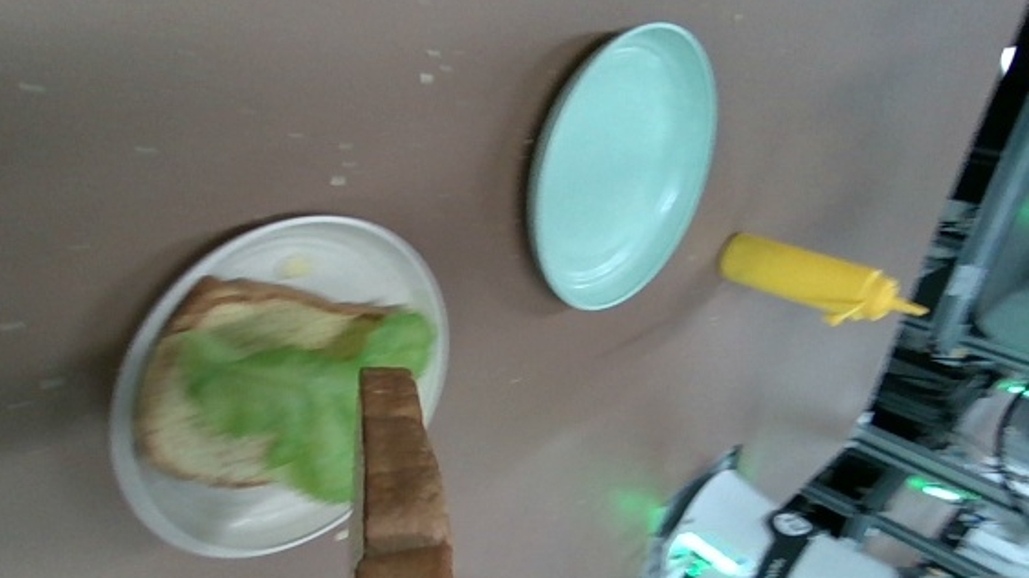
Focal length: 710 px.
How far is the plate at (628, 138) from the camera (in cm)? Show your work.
Actual span ≈ 19.9 cm
Edge pixels: (566, 301), (676, 26)
Span in pixels = √((676 - 566)² + (301 - 26)²) = 296 px
Depth = focal length × actual span / span in pixels = 710 × 19.9 / 296 = 47.7 cm
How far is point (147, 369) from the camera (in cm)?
33.2
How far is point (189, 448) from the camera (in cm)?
36.1
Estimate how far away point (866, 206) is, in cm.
97.1
